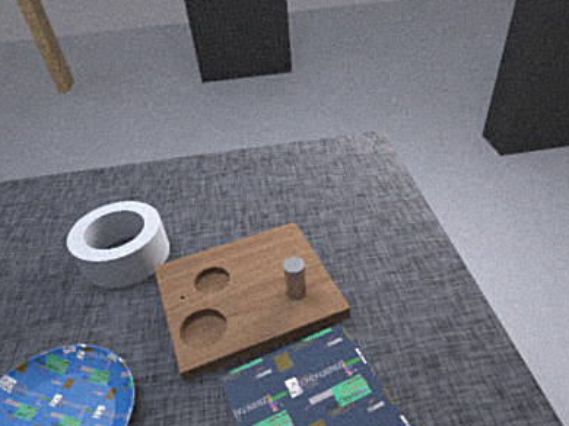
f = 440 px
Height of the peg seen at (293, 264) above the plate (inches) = 1.9
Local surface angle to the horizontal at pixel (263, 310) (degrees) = 0
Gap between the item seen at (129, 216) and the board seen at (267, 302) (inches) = 0.3
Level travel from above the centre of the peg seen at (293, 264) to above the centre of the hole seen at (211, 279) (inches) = 4.2
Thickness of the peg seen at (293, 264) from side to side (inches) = 0.9
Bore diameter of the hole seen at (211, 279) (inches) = 1.7
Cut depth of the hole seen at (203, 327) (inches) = 0.5
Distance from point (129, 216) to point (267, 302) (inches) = 9.5
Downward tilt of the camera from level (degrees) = 39
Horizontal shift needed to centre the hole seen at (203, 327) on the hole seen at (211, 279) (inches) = 2.7
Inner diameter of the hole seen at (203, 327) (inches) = 2.0
